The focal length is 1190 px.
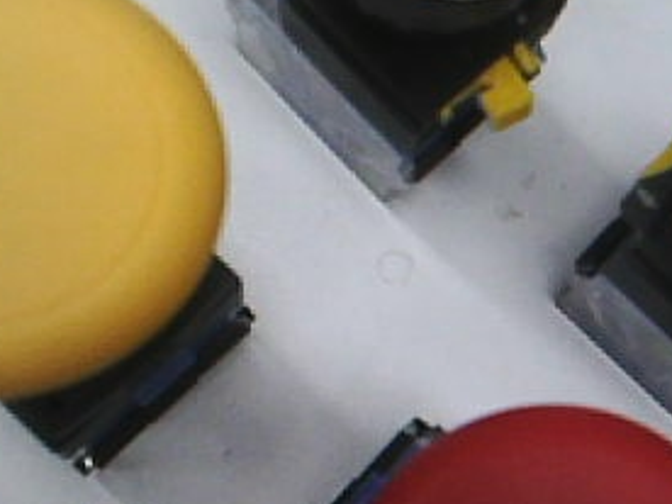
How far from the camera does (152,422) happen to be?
16.4 centimetres

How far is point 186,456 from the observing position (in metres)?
0.172

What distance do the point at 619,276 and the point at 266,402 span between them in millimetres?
55

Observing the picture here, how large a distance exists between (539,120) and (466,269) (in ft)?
0.091

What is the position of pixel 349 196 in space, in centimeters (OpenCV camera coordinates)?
(0.2, -0.9, 18.4)

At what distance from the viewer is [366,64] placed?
15.1 cm

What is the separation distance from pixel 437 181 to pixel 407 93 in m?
0.037

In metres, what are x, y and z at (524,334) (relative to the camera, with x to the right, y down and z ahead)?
(0.029, 0.013, 0.181)

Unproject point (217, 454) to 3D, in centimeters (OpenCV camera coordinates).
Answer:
(-1.7, 2.9, 17.3)

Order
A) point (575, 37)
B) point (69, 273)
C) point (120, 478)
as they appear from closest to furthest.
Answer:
point (69, 273) < point (120, 478) < point (575, 37)

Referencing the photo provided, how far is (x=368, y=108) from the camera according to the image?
159 millimetres

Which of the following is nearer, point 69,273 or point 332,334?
point 69,273

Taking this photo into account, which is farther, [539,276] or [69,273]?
[539,276]

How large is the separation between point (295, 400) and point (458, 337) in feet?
0.086

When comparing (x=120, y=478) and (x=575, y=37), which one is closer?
(x=120, y=478)

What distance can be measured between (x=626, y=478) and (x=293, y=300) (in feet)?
0.279

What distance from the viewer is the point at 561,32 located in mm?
194

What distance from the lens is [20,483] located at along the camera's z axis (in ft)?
0.557

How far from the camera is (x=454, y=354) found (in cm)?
17.9

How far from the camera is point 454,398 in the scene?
17.8 centimetres

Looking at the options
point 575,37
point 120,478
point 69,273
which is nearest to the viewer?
point 69,273

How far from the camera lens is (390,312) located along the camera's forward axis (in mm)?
180
